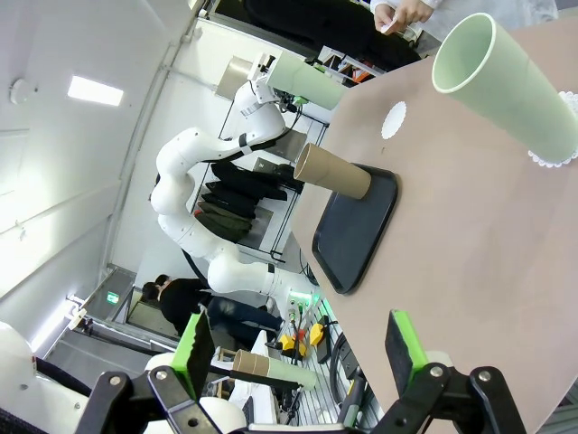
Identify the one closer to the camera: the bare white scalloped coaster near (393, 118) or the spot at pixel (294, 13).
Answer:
the bare white scalloped coaster near (393, 118)
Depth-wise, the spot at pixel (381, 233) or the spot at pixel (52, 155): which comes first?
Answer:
the spot at pixel (381, 233)
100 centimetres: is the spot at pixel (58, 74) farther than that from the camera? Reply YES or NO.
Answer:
YES
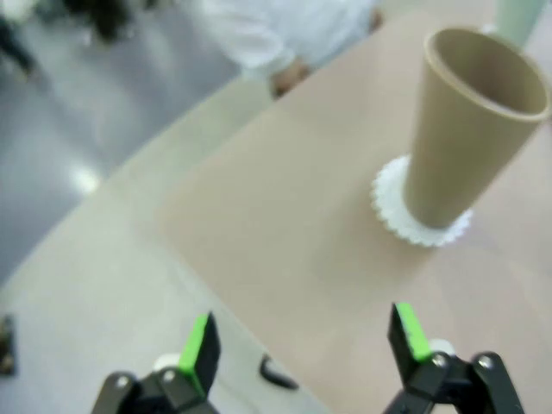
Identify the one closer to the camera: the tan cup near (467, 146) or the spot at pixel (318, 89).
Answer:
the tan cup near (467, 146)
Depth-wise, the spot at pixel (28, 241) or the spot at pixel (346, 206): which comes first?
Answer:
the spot at pixel (346, 206)
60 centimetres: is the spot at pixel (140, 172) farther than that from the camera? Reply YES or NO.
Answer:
YES
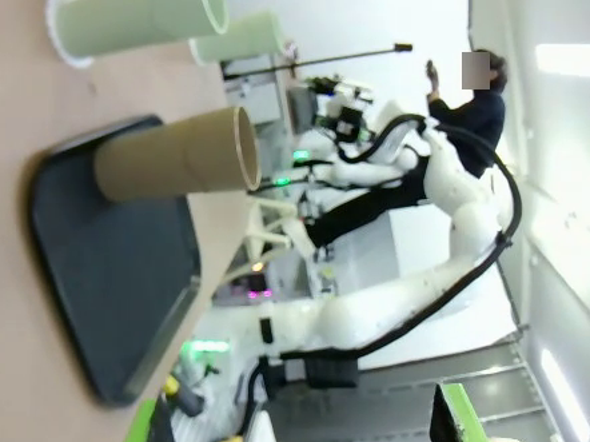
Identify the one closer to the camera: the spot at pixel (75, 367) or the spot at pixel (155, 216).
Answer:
the spot at pixel (75, 367)
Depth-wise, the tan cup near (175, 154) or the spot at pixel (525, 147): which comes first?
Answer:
the tan cup near (175, 154)
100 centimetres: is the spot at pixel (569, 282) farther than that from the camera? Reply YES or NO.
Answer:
YES
